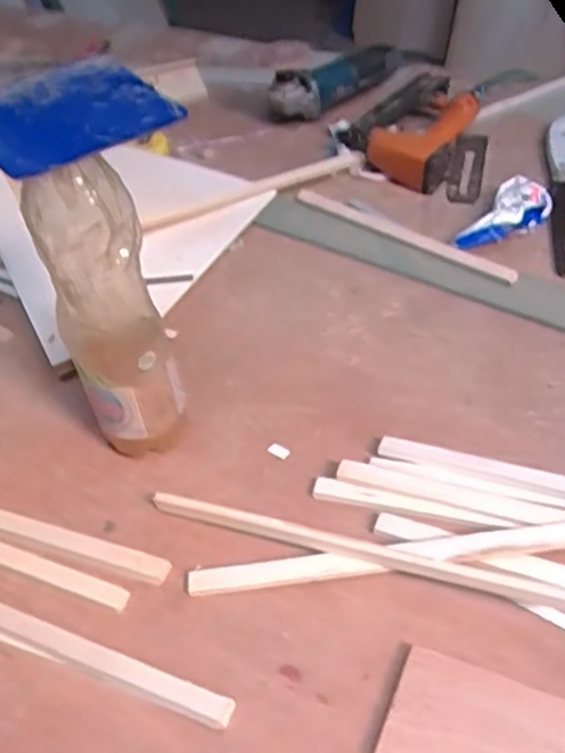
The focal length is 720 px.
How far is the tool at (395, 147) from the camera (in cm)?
101.4
